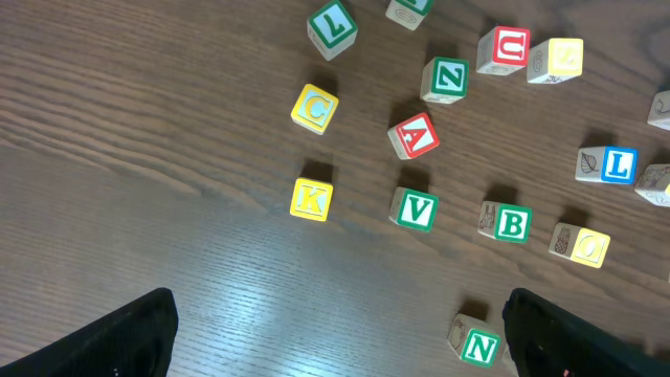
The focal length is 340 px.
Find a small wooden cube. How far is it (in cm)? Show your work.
Location: (445, 71)
Edge pixels: (422, 78), (467, 83)
Size in pixels = √((467 − 422)² + (83 − 78)²) = 45 px
True size ≈ 3.7 cm
Distance = focal length × true size ÷ size in pixels = 340 × 3.7 ÷ 45 = 28.0 cm
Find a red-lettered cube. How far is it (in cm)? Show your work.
Location: (412, 135)
Edge pixels: (405, 121), (422, 154)
Size in pixels = √((422 − 405)² + (154 − 121)²) = 37 px
True size ≈ 3.0 cm
Distance = focal length × true size ÷ size in pixels = 340 × 3.0 ÷ 37 = 27.6 cm
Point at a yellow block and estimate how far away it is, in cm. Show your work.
Location: (312, 192)
Edge pixels: (307, 218), (315, 182)
Size in pixels = √((315 − 307)² + (218 − 182)²) = 37 px
True size ≈ 3.0 cm
Distance = focal length × true size ÷ size in pixels = 340 × 3.0 ÷ 37 = 27.6 cm
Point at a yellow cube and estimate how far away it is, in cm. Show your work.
Location: (317, 104)
Edge pixels: (305, 126), (323, 91)
Size in pixels = √((323 − 305)² + (126 − 91)²) = 39 px
True size ≈ 3.1 cm
Distance = focal length × true size ÷ size in pixels = 340 × 3.1 ÷ 39 = 27.0 cm
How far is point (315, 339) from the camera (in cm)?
31.1
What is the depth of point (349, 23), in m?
0.267
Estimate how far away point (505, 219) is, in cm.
28.5
